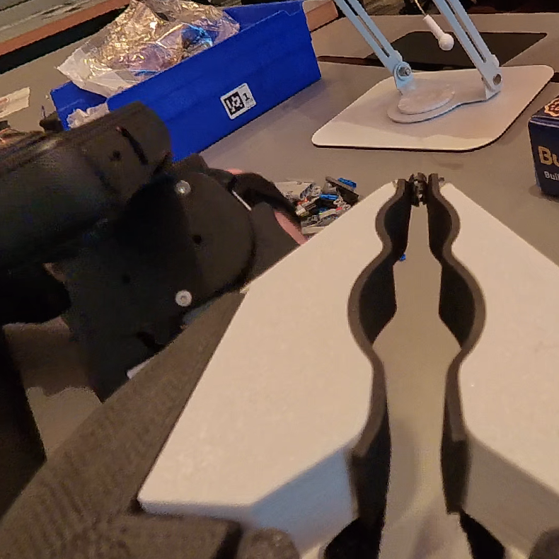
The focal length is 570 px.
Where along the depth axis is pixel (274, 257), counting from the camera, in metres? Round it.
0.23 meters

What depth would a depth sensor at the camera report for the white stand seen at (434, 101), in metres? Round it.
0.54 meters

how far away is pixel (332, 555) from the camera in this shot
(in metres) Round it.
0.25 meters

